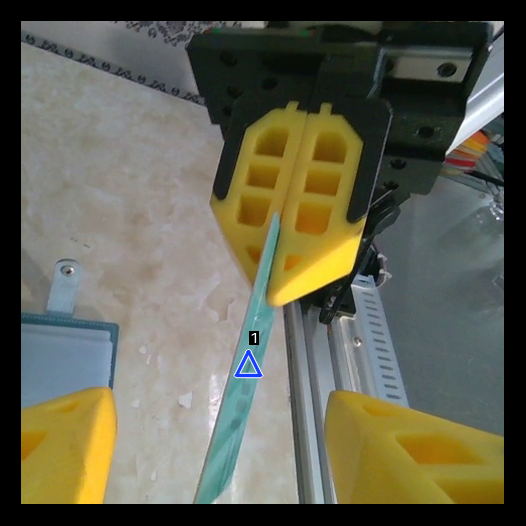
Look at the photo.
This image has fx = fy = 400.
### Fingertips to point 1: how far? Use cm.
3.3 centimetres

